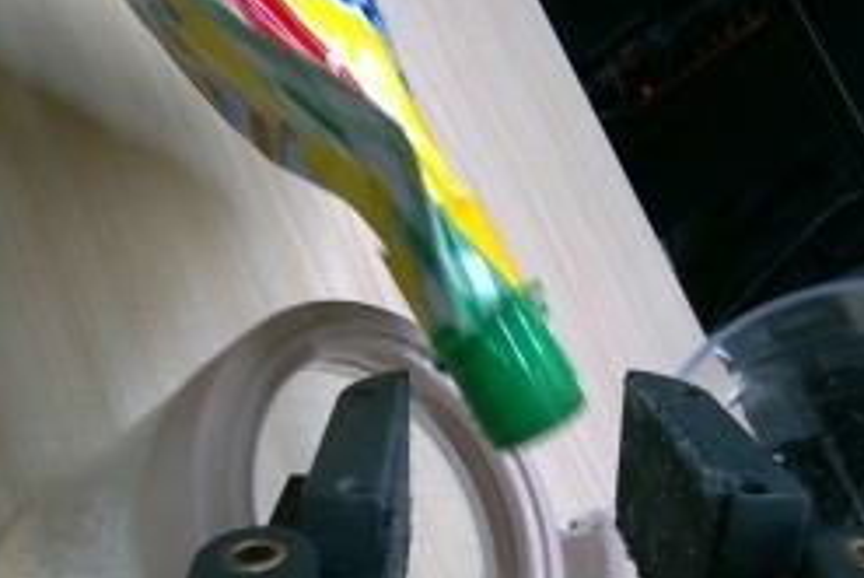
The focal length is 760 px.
The green cap sits ten centimetres from the camera.
